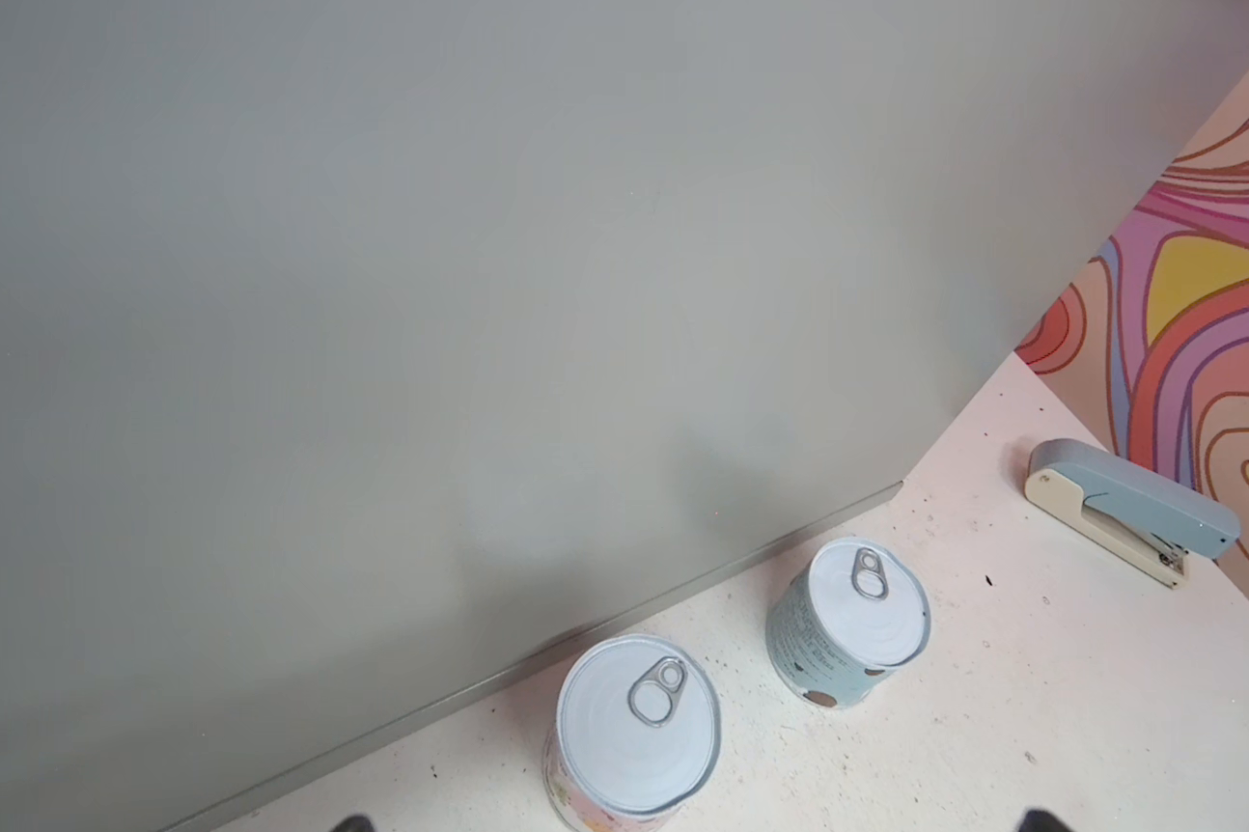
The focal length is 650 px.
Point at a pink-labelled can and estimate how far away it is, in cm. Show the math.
Location: (632, 744)
Opposite edges: (554, 721), (715, 762)
Apparent span = sqrt((715 - 554)^2 + (762 - 721)^2) = 166 px
True span ≈ 7.2 cm
Distance = focal length * true span / apparent span = 650 * 7.2 / 166 = 28.2 cm
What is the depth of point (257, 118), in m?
0.094
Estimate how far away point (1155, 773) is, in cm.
42.7
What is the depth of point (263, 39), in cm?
8.8
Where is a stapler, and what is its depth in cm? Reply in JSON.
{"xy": [1122, 503], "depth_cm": 51.2}
